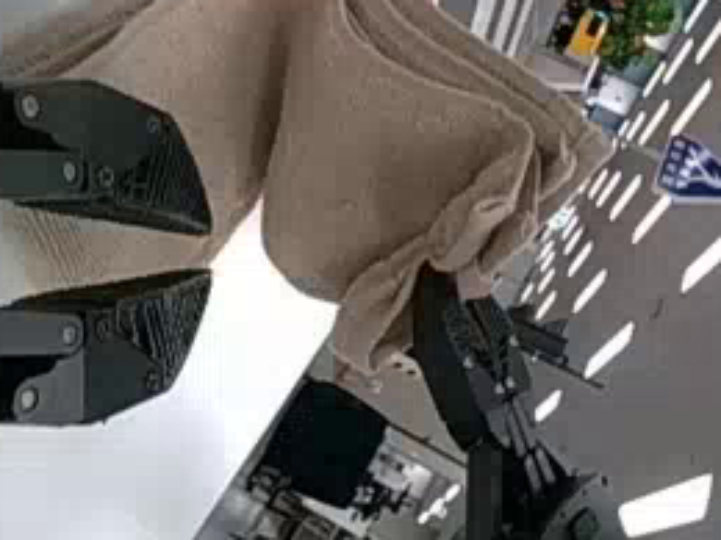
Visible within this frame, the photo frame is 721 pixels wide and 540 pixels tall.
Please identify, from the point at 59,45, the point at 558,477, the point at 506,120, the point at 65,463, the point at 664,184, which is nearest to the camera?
the point at 59,45

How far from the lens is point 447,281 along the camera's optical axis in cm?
30.2

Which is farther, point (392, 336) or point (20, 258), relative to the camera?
point (392, 336)

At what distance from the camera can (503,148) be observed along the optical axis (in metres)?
0.26

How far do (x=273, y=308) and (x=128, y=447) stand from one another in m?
0.20

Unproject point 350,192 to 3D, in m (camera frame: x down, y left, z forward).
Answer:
(-0.038, 0.004, 0.296)

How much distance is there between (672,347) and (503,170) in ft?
17.67

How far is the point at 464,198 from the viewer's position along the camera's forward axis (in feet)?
0.87

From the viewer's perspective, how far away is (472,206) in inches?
10.19

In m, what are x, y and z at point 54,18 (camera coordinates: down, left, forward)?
(-0.088, 0.106, 0.215)

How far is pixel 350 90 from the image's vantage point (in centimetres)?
27.0

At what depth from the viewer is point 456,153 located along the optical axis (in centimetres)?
26.9

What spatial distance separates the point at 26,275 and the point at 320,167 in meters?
0.14

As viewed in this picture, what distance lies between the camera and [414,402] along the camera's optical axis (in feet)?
20.98

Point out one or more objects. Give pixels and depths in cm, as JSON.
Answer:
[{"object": "towel", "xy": [381, 145], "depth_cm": 27.9}]

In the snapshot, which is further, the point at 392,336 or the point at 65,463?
the point at 65,463

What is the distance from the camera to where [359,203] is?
298mm

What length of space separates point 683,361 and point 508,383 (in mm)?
5043
